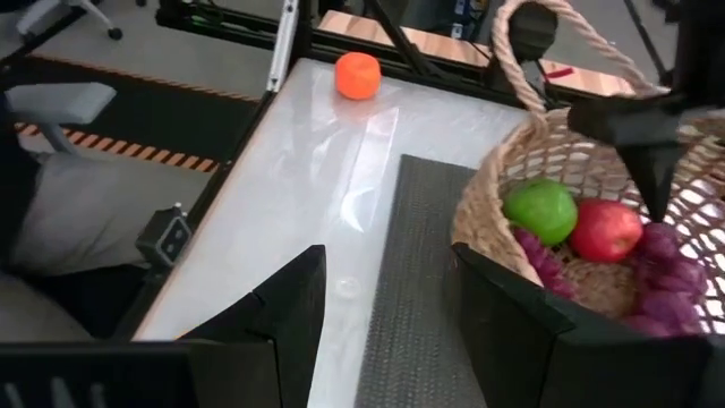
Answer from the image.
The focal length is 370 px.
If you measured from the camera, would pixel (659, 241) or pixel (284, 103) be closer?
pixel (659, 241)
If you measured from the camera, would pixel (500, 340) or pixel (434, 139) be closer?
pixel (500, 340)
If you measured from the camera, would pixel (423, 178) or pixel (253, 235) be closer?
pixel (253, 235)
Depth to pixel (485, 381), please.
3.3 in
